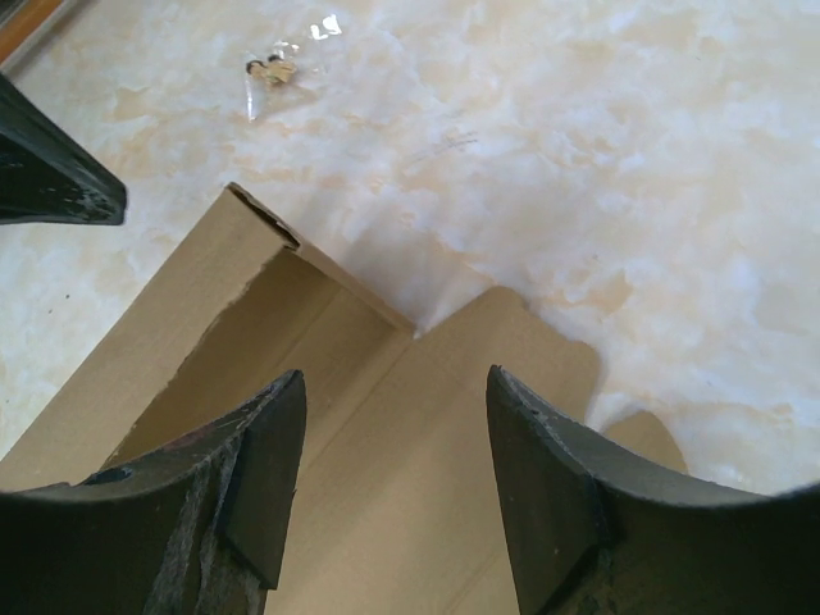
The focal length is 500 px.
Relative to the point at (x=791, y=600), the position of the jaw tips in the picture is higher.
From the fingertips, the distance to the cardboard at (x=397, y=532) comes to 4.3 inches.
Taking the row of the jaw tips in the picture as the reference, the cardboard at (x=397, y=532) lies below it.
